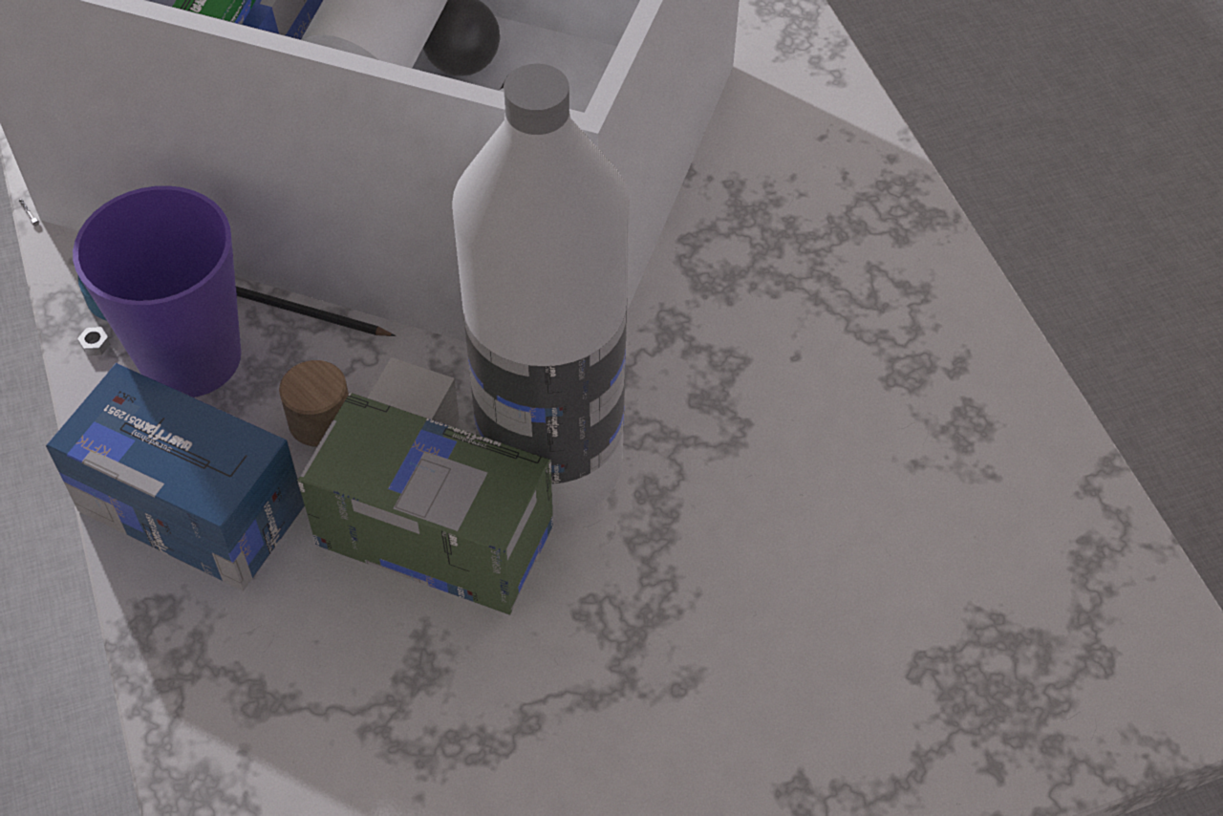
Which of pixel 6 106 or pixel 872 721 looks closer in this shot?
pixel 872 721

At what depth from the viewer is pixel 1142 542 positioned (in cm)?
97.6

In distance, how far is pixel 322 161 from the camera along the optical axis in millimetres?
958

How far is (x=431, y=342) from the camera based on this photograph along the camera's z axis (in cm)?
105.6

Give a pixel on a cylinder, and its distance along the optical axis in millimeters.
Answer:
(311,398), 984 millimeters

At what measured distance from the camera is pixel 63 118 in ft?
3.313

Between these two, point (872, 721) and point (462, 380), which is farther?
point (462, 380)

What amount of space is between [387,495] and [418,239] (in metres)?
0.171

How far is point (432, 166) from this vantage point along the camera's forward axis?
0.928m

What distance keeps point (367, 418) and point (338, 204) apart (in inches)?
5.55

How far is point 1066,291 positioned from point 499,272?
1647mm

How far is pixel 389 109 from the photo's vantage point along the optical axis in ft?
2.955

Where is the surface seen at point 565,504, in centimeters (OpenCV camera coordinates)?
(-2.7, 5.7, 96.9)

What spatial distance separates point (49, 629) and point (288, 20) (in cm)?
110.9

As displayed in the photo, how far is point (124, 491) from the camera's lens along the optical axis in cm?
91.9

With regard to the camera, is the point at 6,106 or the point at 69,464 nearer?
the point at 69,464

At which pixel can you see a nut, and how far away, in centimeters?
(93,335), 105.2 centimeters

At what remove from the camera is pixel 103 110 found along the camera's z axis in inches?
38.96

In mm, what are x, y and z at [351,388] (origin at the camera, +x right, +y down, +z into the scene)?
(-164, -12, 1035)
